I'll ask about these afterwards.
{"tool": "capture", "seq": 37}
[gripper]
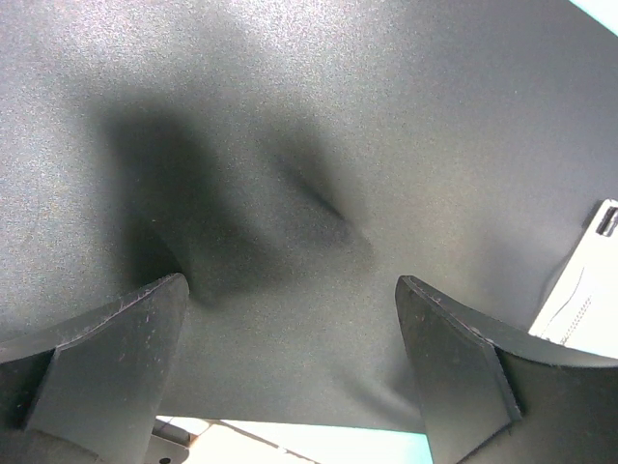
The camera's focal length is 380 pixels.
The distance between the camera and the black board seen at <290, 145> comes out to 13.6 centimetres.
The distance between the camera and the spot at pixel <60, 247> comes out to 13.2 centimetres.
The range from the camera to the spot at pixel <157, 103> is 12.0 centimetres.
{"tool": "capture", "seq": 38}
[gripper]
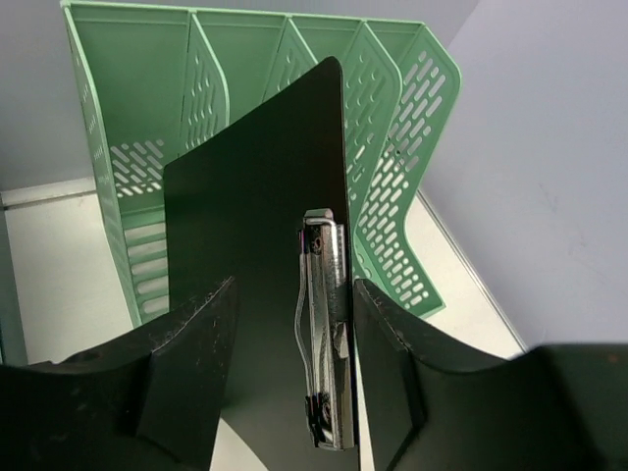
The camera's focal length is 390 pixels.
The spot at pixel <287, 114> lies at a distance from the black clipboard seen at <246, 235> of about 7.2 centimetres.
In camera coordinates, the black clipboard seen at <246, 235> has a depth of 21.3 centimetres.
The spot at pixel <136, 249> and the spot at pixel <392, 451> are 43.2 centimetres apart.
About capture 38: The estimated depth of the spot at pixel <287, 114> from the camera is 17.3 centimetres.
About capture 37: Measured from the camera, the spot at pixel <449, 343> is 9.6 centimetres away.
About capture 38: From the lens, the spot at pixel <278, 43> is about 33.0 centimetres away.
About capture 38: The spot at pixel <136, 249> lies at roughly 45.3 centimetres from the camera.
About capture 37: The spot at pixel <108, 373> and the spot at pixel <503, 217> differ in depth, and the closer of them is the spot at pixel <108, 373>.
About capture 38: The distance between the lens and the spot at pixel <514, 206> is 59.4 centimetres.
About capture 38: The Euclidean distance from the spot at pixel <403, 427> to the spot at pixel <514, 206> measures 60.8 centimetres.
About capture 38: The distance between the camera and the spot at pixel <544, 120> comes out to 53.0 centimetres.
